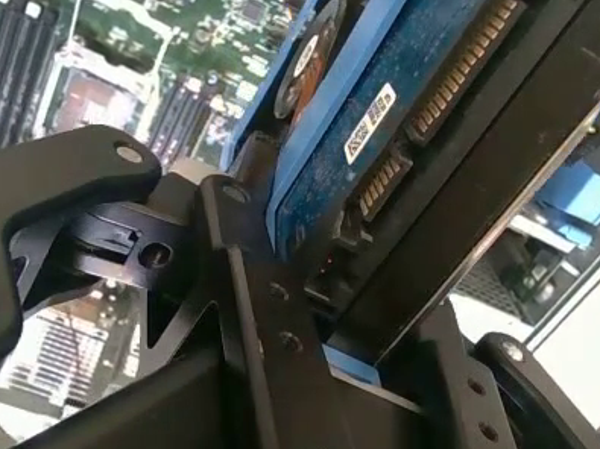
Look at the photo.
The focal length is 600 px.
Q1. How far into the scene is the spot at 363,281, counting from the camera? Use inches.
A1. 3.9 inches

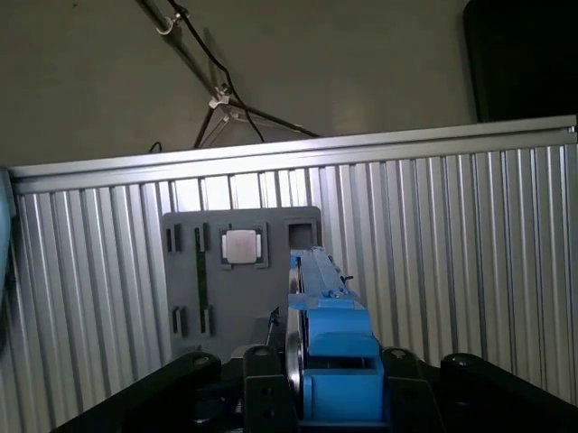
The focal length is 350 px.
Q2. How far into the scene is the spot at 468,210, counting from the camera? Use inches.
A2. 18.4 inches

